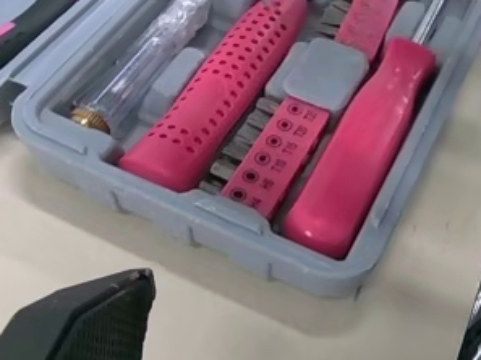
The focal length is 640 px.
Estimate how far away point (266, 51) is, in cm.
22.1
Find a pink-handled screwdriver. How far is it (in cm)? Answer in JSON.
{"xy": [326, 218], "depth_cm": 18.1}
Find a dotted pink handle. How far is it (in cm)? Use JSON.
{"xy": [170, 158], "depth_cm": 18.8}
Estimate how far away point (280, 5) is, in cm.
23.2
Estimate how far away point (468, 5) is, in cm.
25.3
